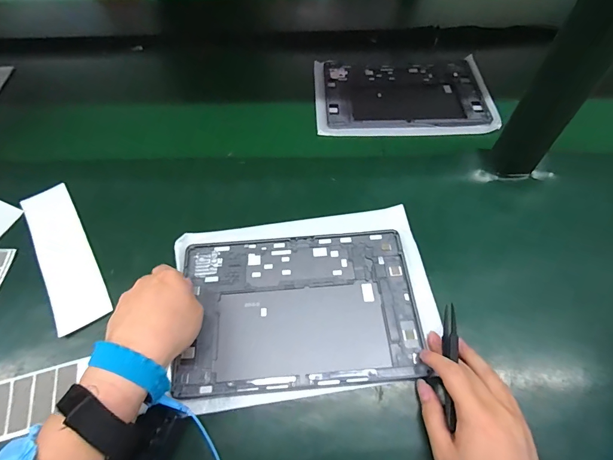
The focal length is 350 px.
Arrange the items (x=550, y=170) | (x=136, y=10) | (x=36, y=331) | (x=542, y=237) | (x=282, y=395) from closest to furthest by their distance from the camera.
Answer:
(x=282, y=395) < (x=36, y=331) < (x=542, y=237) < (x=550, y=170) < (x=136, y=10)

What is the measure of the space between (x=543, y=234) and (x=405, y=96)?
0.305 metres

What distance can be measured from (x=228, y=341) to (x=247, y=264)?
9.0 cm

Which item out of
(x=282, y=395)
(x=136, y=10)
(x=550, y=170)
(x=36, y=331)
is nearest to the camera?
(x=282, y=395)

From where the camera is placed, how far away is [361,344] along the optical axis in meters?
0.365

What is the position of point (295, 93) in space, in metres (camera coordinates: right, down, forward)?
(-0.023, -0.289, 0.742)

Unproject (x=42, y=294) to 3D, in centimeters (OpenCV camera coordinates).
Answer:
(-29.7, 7.2, 39.6)

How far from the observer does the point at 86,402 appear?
0.245m

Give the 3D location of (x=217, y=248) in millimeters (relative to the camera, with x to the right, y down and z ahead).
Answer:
(-107, 22, 421)

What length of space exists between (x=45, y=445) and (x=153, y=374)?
0.255ft

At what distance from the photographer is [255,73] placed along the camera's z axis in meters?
0.760

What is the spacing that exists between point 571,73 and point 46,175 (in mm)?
663

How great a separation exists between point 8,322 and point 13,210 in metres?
0.161

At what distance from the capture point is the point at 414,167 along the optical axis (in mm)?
480

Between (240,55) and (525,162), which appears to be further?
(240,55)

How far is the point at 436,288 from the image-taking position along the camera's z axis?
0.396m

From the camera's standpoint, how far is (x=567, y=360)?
35.8cm

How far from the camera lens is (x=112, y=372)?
0.868 ft

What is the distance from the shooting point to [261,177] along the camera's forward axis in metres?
0.494

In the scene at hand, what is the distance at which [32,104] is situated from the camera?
65.8 centimetres

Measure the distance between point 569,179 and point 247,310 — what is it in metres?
0.448

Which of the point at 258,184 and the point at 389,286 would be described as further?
the point at 258,184

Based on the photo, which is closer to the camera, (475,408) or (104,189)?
(475,408)
